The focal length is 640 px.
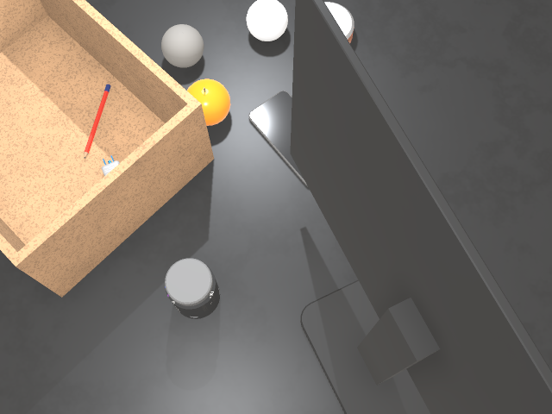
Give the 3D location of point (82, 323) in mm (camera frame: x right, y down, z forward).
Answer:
(-271, 163, 897)

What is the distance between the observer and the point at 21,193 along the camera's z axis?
3.156 feet

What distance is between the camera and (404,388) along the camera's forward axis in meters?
0.85

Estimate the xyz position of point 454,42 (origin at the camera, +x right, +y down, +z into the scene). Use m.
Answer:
(0.291, -0.268, 1.052)

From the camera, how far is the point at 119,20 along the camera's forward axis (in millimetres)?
1071

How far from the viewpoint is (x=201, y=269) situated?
82.5 centimetres

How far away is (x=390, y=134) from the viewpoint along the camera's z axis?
0.49 m

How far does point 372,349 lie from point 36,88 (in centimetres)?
66.3

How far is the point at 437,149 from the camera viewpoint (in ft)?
3.23

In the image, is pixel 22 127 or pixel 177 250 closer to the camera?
pixel 177 250

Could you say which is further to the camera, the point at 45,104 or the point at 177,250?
the point at 45,104

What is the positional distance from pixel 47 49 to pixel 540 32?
2.654 ft

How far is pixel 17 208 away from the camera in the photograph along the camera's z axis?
3.130 ft

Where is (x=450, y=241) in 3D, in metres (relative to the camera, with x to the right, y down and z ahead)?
(0.128, 0.025, 0.473)

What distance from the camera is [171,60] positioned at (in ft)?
3.28

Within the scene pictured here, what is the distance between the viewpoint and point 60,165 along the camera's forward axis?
0.98 meters

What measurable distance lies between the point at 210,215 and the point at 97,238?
0.558 ft

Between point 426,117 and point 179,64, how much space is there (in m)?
0.39

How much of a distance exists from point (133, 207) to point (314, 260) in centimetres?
26.7

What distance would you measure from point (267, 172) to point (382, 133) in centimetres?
47.5
